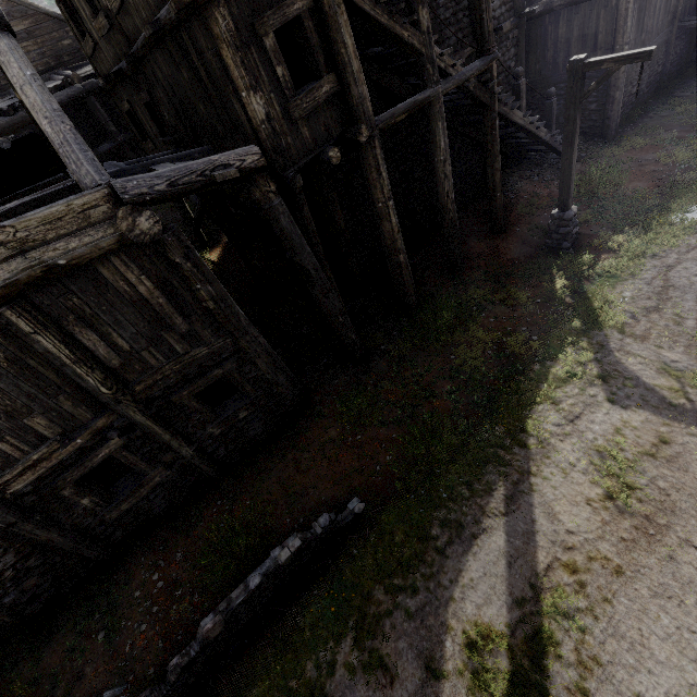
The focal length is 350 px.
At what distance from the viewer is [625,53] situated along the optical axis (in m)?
7.20

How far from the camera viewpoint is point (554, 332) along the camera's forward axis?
8.49 metres

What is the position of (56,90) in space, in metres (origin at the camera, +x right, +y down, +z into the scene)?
(-13.04, -11.48, 15.54)

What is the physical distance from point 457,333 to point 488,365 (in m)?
1.21

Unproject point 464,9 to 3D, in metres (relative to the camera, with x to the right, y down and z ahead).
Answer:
(3.60, -10.54, 10.83)

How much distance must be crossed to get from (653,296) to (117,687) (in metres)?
13.0

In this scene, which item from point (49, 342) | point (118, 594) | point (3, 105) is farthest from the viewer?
point (3, 105)

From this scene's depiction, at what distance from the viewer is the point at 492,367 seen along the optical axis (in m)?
8.27

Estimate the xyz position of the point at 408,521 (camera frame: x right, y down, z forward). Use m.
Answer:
(1.07, 3.05, 6.16)

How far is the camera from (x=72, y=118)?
19.4 meters

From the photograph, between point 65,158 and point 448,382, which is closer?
point 65,158

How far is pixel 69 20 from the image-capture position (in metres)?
10.4

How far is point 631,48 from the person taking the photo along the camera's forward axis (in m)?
13.6

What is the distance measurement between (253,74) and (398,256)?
504 centimetres

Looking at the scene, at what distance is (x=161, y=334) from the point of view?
628cm

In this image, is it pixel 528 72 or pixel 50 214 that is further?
pixel 528 72

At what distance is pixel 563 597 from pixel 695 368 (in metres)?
5.16

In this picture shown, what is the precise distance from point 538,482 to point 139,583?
763 centimetres

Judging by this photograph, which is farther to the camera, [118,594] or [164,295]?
[118,594]

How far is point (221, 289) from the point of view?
6.57m

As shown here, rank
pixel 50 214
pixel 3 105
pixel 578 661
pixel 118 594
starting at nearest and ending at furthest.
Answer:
pixel 578 661
pixel 50 214
pixel 118 594
pixel 3 105

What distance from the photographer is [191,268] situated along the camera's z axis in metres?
6.06

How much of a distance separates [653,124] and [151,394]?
820 inches
